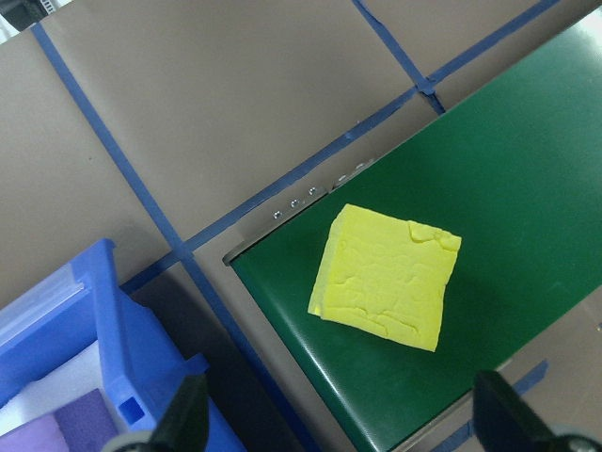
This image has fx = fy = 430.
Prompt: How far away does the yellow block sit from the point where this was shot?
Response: approximately 9 inches

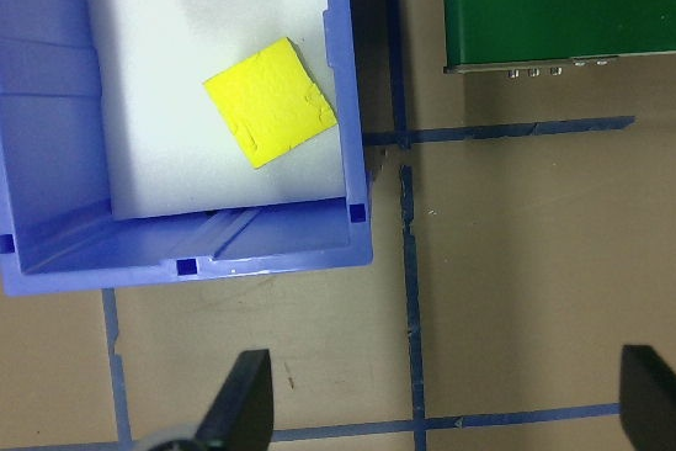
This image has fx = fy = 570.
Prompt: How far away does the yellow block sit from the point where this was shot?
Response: approximately 14 inches

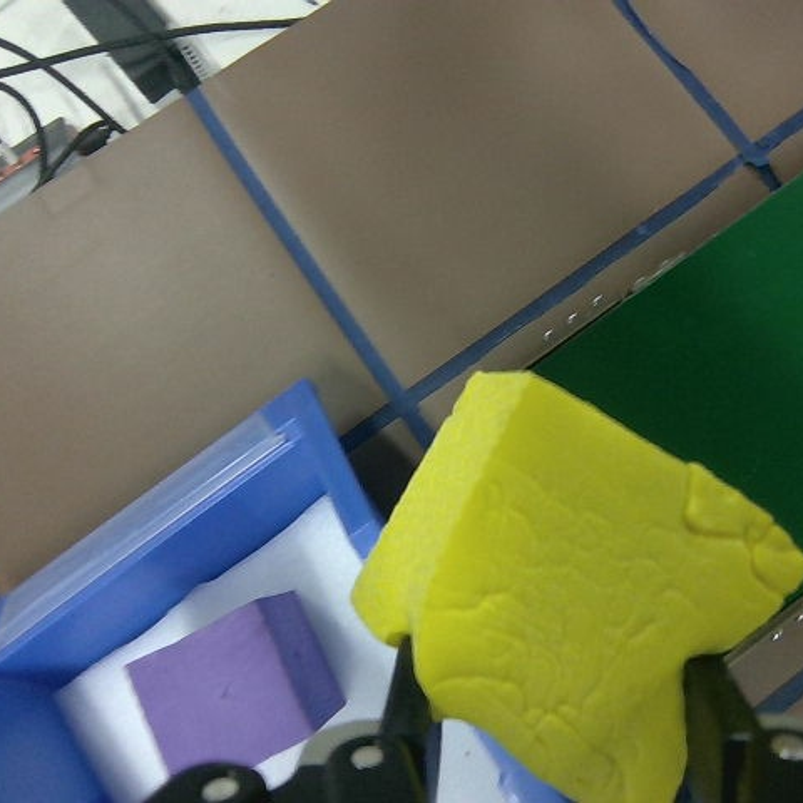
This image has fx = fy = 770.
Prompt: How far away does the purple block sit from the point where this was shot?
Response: approximately 12 inches

